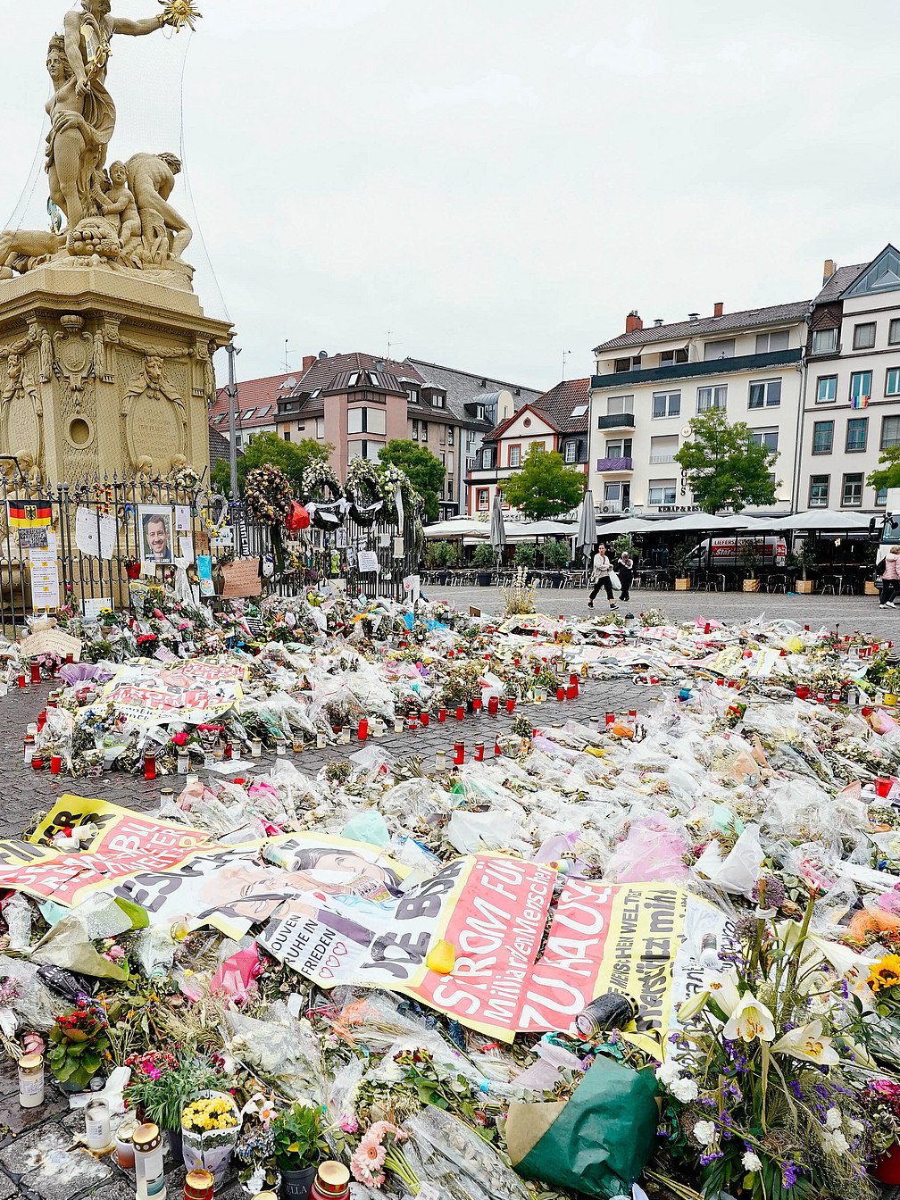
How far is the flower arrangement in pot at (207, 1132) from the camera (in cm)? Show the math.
Edges: (217, 1091), (217, 1184)
True size ≈ 27.4 cm
Apparent size = 1184 − 1091 = 93 px
Focal length ≈ 840 px
Depth = focal length × true size / apparent size = 840 × 27.4 / 93 = 247.5 cm
